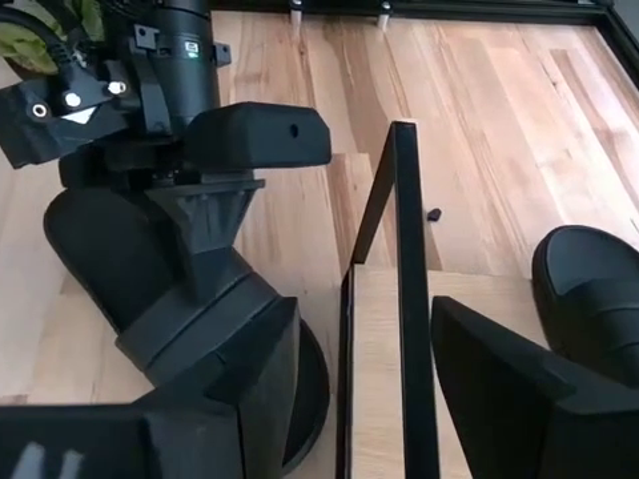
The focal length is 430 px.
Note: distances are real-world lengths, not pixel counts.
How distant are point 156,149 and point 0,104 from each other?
0.064 metres

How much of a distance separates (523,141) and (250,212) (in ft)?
0.999

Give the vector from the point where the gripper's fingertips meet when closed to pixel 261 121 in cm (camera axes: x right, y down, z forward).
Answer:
(-4.0, -7.3, 9.3)

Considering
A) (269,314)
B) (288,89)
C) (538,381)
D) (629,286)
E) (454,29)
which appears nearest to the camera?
(538,381)

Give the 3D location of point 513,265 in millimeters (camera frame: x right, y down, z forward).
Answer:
(173, 23, 381)

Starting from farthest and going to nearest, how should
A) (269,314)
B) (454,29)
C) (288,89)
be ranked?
(454,29) > (288,89) > (269,314)

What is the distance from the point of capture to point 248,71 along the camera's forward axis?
47.3cm

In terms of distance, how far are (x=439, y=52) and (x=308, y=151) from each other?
386mm

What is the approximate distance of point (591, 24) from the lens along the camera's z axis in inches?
23.32

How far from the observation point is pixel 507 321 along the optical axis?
0.992 feet

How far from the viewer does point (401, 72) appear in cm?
49.9

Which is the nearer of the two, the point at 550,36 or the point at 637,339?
the point at 637,339

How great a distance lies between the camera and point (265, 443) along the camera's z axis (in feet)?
0.234

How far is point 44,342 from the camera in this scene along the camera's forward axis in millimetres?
307

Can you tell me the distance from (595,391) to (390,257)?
0.313m

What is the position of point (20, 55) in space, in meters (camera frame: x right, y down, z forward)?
(-0.244, -0.150, 0.356)

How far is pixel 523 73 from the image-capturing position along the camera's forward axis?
523 mm

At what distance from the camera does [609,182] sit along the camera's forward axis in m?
0.444

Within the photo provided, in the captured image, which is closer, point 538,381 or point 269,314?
point 538,381

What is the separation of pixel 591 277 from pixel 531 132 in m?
0.231

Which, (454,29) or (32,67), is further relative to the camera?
(454,29)

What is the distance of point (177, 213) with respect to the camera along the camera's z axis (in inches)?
8.77

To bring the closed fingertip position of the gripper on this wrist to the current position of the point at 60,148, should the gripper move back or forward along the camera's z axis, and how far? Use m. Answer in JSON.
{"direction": "forward", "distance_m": 0.074}

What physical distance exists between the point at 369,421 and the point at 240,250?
17.0 cm

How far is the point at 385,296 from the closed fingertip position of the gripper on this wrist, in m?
0.203

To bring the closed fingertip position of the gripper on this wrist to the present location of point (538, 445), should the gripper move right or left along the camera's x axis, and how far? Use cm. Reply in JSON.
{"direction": "right", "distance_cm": 1.8}

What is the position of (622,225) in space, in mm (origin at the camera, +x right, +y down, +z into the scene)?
(300, -14, 417)
